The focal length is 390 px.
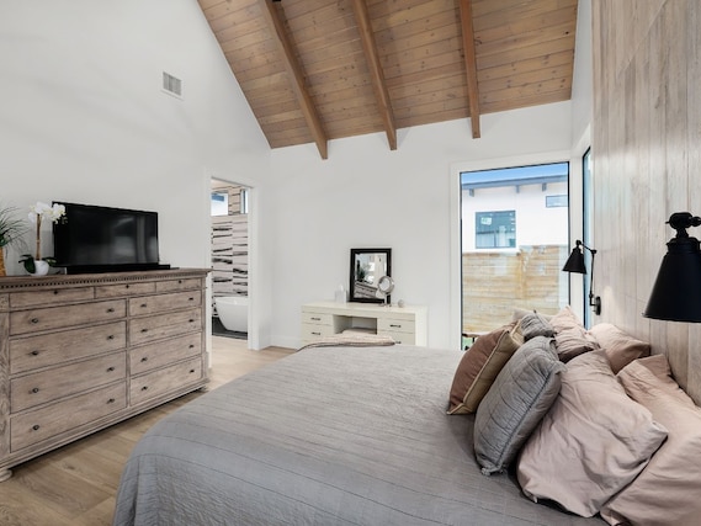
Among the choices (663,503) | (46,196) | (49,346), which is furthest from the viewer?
(46,196)

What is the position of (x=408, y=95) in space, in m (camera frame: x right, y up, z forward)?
(0.63, 1.84, 4.27)

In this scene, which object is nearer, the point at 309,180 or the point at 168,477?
the point at 168,477

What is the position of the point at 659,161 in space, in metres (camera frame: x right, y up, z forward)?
(1.16, 0.38, 1.48)

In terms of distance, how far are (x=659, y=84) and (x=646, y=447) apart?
1.29m

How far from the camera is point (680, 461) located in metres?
0.91

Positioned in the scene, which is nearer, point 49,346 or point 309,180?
point 49,346

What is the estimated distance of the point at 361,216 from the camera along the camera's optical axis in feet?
15.9

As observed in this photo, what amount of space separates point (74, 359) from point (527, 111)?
450 cm

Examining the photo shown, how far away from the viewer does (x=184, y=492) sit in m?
1.34

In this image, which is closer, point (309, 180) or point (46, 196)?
point (46, 196)

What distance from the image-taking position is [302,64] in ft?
14.2

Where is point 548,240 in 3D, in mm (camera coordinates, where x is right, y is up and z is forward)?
(2044, 230, 4050)

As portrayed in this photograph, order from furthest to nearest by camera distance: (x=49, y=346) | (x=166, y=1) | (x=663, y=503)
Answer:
(x=166, y=1) → (x=49, y=346) → (x=663, y=503)

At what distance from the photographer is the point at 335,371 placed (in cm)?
213

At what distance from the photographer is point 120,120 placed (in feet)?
10.9

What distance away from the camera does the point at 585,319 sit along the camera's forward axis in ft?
12.0

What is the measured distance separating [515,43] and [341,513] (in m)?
4.02

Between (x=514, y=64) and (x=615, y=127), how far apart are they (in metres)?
2.03

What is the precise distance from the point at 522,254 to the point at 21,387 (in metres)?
4.30

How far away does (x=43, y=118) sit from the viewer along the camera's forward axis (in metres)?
2.80

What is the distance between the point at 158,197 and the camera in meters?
3.68

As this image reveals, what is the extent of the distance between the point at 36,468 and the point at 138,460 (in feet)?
4.69
